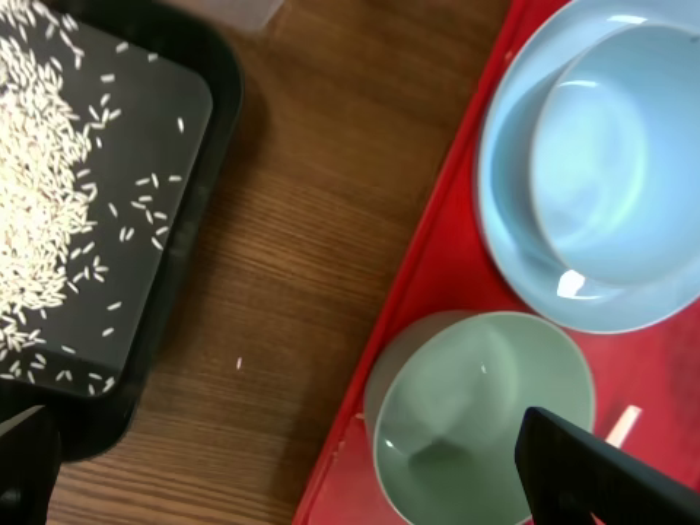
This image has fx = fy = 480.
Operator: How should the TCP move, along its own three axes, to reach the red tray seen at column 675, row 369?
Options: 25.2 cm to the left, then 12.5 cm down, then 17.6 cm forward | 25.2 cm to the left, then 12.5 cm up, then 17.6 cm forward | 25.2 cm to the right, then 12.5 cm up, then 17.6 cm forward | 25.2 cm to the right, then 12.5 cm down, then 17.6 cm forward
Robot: 25.2 cm to the right, then 12.5 cm down, then 17.6 cm forward
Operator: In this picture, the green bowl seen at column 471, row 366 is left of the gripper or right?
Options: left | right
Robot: right
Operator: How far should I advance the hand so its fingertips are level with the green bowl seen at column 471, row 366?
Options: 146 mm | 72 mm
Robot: 146 mm
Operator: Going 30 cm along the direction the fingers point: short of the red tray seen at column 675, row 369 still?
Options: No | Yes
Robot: No
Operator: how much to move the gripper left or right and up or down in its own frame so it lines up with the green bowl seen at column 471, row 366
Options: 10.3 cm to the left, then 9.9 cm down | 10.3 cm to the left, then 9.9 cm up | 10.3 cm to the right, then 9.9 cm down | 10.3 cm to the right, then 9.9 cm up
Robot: 10.3 cm to the right, then 9.9 cm down
